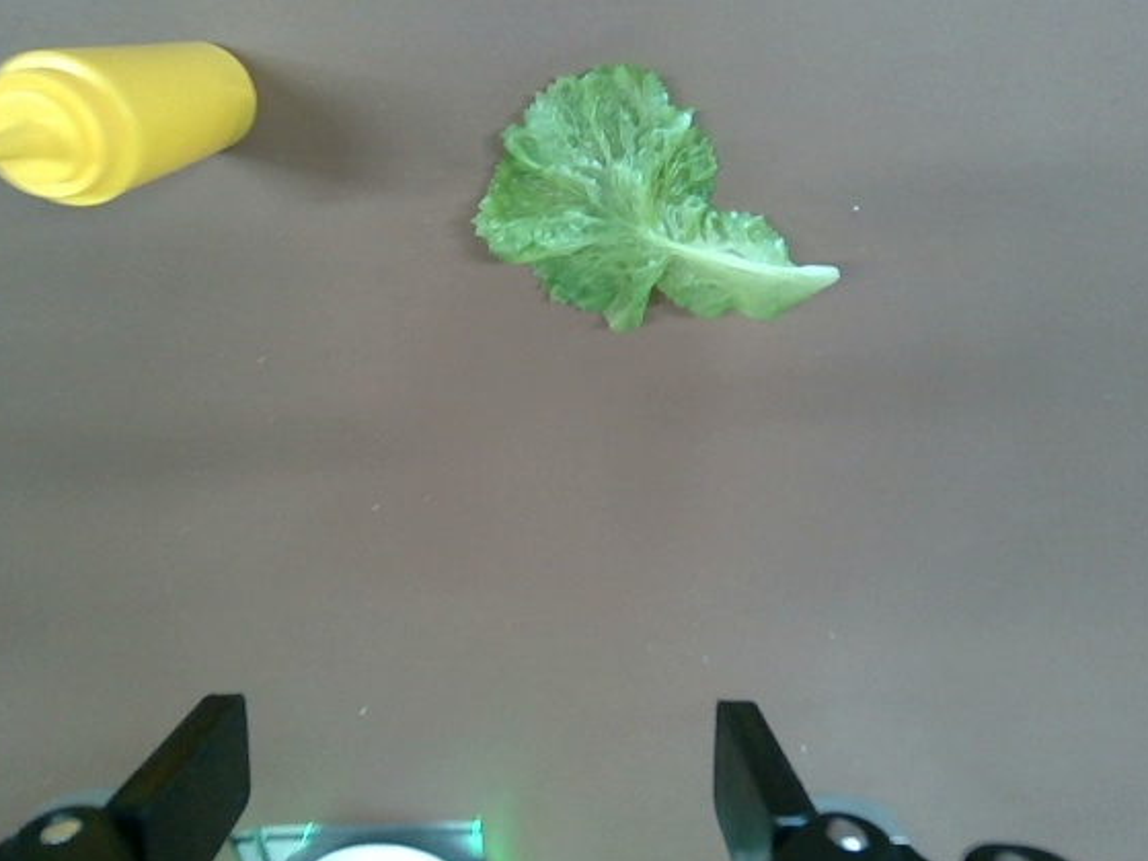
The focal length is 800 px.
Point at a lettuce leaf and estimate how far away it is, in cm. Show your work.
Location: (602, 188)
Edge pixels: (528, 110), (715, 317)
Apparent size = sqrt((715 - 528)^2 + (317 - 110)^2) = 279 px
Real size ≈ 13.8 cm
Distance = focal length * real size / apparent size = 800 * 13.8 / 279 = 39.6 cm
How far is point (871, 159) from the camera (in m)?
0.39
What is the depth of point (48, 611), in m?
0.52
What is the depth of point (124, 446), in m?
0.46
